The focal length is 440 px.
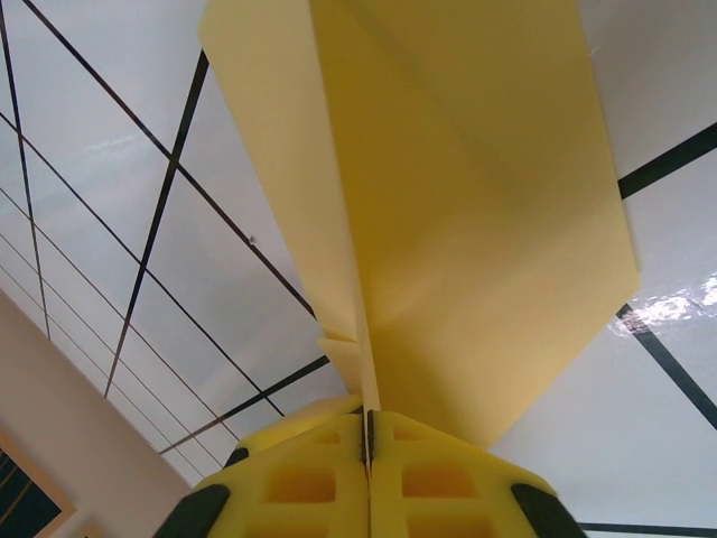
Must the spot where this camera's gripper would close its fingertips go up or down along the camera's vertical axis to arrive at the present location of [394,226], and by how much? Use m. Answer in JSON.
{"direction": "up", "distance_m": 0.048}

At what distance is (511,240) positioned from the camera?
0.353 feet

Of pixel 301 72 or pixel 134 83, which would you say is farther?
pixel 134 83

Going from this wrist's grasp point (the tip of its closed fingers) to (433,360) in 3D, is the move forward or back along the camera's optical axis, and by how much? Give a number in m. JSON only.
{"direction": "forward", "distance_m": 0.047}

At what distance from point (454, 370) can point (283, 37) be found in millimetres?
106

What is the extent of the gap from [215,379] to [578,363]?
23.1 cm

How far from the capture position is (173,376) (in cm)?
33.7

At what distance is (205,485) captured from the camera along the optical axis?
0.208 ft

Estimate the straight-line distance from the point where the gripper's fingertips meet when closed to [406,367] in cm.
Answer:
5.7

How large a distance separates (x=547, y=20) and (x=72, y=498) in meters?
0.682

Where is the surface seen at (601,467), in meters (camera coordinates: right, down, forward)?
(0.075, 0.060, 0.135)

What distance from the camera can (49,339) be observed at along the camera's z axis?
553 millimetres

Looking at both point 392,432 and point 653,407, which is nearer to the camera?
point 392,432

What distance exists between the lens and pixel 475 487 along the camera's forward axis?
6.3 cm

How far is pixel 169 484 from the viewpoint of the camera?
0.587m

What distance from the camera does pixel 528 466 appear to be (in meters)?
0.155

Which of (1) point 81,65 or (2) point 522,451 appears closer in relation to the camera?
(2) point 522,451

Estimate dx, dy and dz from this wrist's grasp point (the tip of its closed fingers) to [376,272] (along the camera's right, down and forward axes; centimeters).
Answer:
(0.4, -3.5, 4.3)

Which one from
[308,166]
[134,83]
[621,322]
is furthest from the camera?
[134,83]

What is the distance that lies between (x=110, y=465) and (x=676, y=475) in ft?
2.081

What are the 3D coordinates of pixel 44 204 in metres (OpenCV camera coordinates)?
(-0.205, -0.045, 0.286)

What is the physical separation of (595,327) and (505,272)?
0.99 inches

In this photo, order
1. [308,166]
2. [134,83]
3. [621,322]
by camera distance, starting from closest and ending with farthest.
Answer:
[621,322], [308,166], [134,83]

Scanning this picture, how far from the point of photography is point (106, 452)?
1.868 feet

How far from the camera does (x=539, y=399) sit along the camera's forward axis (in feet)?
0.441

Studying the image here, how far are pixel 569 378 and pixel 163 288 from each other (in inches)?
8.45

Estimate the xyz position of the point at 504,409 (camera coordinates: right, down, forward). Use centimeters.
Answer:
(4.5, 4.2, 13.6)
